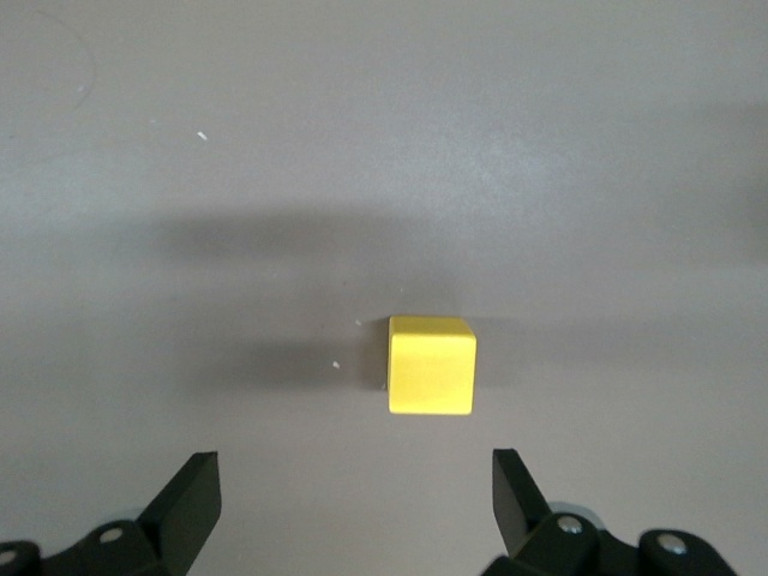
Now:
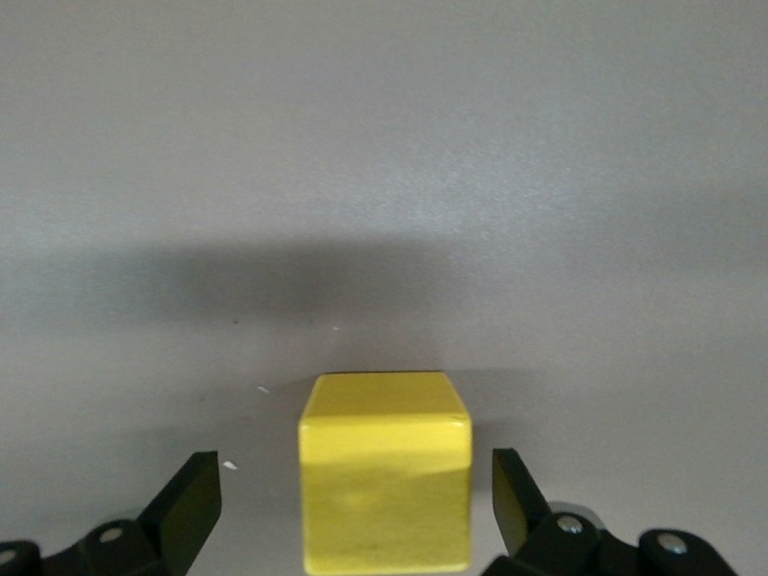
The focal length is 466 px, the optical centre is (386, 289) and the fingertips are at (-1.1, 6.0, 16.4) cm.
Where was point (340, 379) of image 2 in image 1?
[403, 318]
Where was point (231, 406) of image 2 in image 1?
[339, 332]
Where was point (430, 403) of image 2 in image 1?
[455, 331]
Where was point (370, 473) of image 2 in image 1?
[425, 362]
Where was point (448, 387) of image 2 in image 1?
[465, 325]
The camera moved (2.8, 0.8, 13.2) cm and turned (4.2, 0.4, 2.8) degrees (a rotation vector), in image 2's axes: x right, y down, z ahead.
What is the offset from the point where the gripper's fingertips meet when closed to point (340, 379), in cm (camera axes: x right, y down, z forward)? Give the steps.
In image 1: (403, 318)
Lens distortion: small
Without the rotation = (403, 318) rotated by (-4.2, -0.4, -2.8) degrees = (402, 352)
Disparity in x = 402 - 340 = 62 px
Pixels from centre = 402 - 386 = 16 px
Depth = (focal length * move right - pixels from centre * move ahead) / disparity = (466 * 2.8 - 16 * 13.2) / 62 = (1304.8 - 211.2) / 62 = 1093.6 / 62 = 17.6 cm
Right of the camera = (x - centre x) * depth / focal length = (340 - 386) * 17.6 / 466 = -1.7 cm
Down from the camera = (y - centre y) * depth / focal length = (379 - 289) * 17.6 / 466 = 3.4 cm
Offset = (right, down, depth) - fingertips = (-1.7, 3.4, 17.6) - (-1.1, 6.0, 16.4) = (-0.6, -2.6, 1.2) cm
Is that point where the fingertips would close? no
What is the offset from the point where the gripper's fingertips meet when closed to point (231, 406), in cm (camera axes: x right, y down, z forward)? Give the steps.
In image 1: (339, 332)
Lens distortion: small
Without the rotation = (339, 332) rotated by (-4.2, -0.4, -2.8) degrees = (338, 369)
Disparity in x = 338 - 231 = 107 px
Pixels from centre = 338 - 386 = -48 px
Depth = (focal length * move right - pixels from centre * move ahead) / disparity = (466 * 2.8 - (-48) * 13.2) / 107 = (1304.8 - (-633.6)) / 107 = 1938.4 / 107 = 18.1 cm
Right of the camera = (x - centre x) * depth / focal length = (231 - 386) * 18.1 / 466 = -6.0 cm
Down from the camera = (y - centre y) * depth / focal length = (406 - 289) * 18.1 / 466 = 4.5 cm
Offset = (right, down, depth) - fingertips = (-6.0, 4.5, 18.1) - (-1.1, 6.0, 16.4) = (-4.9, -1.5, 1.7) cm
Is that point where the fingertips would close? no
